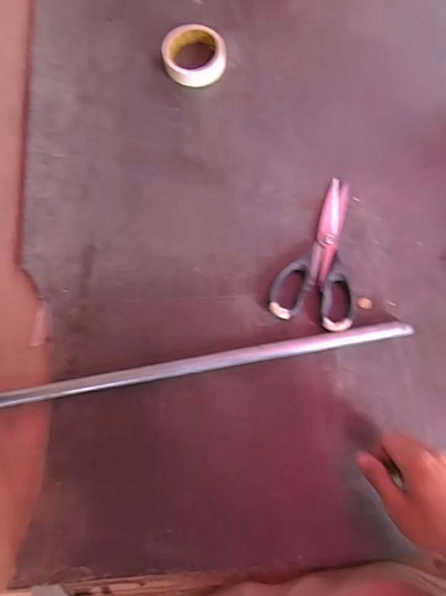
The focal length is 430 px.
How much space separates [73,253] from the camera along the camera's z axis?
0.59 meters

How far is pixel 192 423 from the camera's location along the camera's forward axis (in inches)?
20.88

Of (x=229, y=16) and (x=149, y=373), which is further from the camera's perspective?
(x=229, y=16)

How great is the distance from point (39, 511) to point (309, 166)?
56.3 centimetres

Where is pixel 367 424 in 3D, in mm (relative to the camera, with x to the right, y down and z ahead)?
(177, 155, 529)

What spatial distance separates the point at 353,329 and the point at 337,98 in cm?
35.7

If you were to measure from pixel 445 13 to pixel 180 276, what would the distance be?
0.61 meters

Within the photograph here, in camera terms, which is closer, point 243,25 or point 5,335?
point 5,335

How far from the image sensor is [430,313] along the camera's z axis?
0.56 meters

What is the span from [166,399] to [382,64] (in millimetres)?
601

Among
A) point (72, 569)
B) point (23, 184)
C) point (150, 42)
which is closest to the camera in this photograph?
point (72, 569)

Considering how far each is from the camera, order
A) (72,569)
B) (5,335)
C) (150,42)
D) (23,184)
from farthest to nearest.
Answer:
(150,42), (23,184), (5,335), (72,569)

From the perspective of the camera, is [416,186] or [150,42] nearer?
[416,186]

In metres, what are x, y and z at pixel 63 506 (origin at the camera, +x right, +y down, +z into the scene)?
(-0.182, 0.237, 0.492)

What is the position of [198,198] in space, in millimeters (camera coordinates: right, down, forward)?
(-35, -142, 617)

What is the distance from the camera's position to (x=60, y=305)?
0.57 metres

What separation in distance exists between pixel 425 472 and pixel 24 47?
0.81 m

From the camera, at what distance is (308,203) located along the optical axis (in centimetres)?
60.4

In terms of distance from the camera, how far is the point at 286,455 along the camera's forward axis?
0.52m

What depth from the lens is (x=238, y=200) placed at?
612mm

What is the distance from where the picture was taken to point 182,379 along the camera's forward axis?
0.54 m

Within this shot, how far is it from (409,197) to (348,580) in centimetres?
48.3

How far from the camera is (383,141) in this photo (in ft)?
2.09
